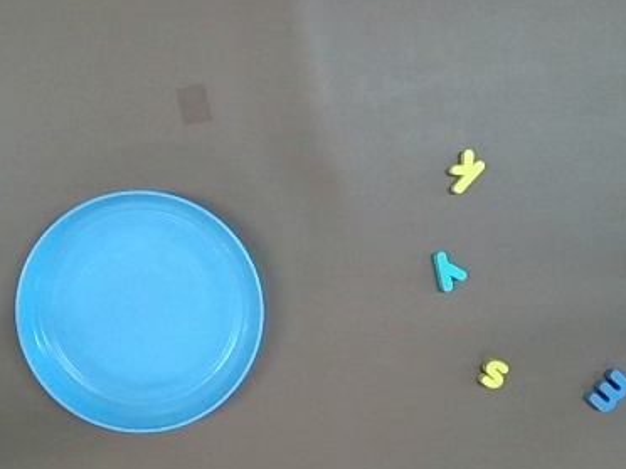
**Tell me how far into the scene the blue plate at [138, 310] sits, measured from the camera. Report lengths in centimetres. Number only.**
52.6

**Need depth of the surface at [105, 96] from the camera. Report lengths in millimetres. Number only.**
517

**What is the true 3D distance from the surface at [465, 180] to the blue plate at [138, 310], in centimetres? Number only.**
29.5

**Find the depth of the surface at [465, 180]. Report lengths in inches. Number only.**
22.5

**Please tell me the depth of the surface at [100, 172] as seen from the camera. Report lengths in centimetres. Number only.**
52.0

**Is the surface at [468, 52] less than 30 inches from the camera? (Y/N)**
Y

